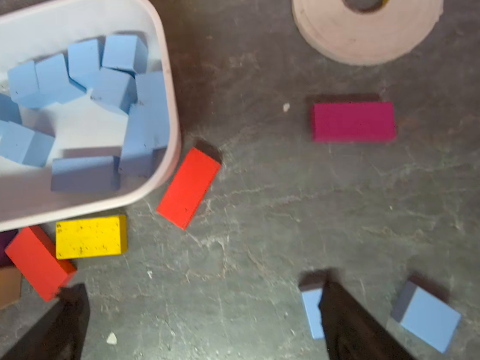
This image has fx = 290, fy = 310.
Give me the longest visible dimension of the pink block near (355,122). About 6.3 centimeters, I think.
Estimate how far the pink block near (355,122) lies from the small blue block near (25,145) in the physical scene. ~28.2 centimeters
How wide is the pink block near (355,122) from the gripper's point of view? It measures about 3.0 centimeters.
